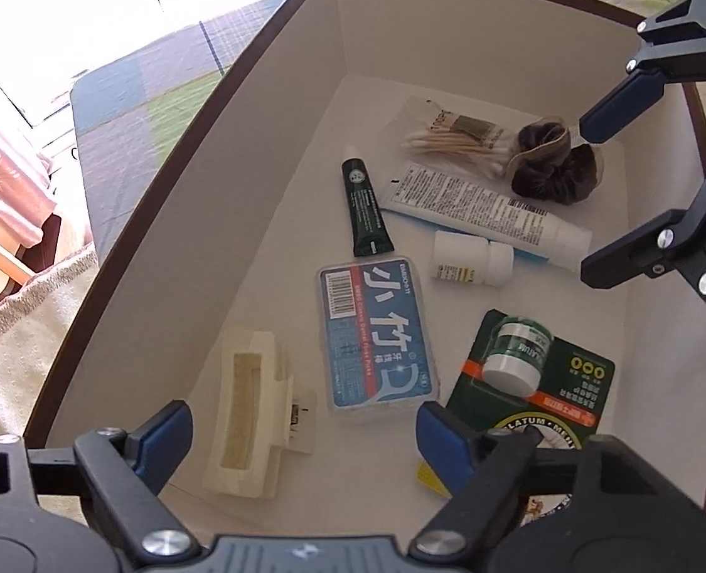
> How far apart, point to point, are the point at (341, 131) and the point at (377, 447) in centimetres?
22.4
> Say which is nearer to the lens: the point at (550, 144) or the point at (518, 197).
point at (550, 144)
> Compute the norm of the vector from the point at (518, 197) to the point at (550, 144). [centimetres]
4.9
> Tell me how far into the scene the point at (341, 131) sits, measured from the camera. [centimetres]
33.6
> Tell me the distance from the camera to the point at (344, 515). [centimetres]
22.2
